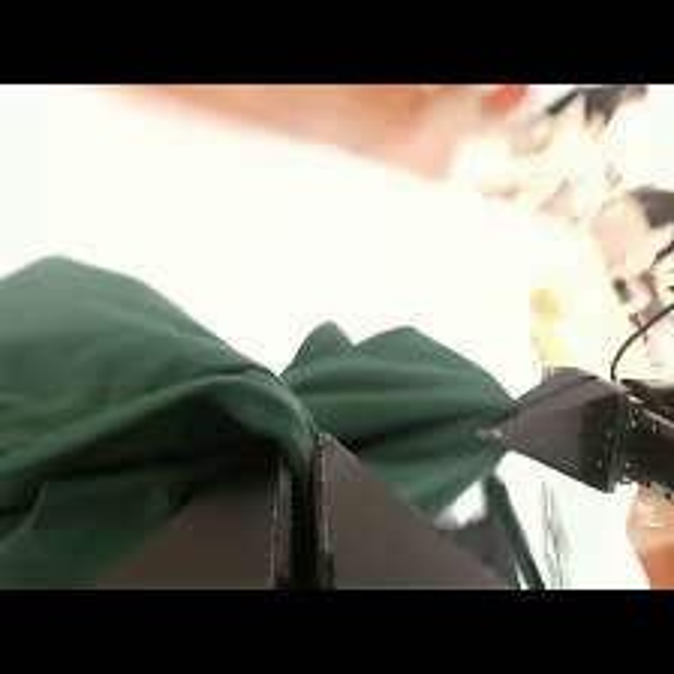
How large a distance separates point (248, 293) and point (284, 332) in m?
0.059

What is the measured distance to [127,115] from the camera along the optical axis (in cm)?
72.8

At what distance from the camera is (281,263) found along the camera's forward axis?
0.847 m

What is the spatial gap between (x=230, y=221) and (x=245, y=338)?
5.80 inches

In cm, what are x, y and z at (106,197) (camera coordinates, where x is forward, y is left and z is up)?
(66.3, 19.0, 13.9)

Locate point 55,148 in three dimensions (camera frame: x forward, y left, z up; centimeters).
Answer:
(63.2, 22.6, 17.5)

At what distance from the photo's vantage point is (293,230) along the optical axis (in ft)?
2.953

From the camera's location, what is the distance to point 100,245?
0.637 metres

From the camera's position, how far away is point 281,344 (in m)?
0.782

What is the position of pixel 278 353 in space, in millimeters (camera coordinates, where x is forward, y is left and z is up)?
(768, 38, -5)

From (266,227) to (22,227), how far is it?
33.6cm

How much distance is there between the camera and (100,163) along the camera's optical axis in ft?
2.205

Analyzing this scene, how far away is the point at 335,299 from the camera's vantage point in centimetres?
90.2

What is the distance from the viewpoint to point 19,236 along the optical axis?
57.0cm

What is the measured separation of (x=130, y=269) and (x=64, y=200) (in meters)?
0.081

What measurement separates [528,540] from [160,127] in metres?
0.771

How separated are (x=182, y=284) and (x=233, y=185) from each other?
0.189 metres

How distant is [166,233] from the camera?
71.4cm
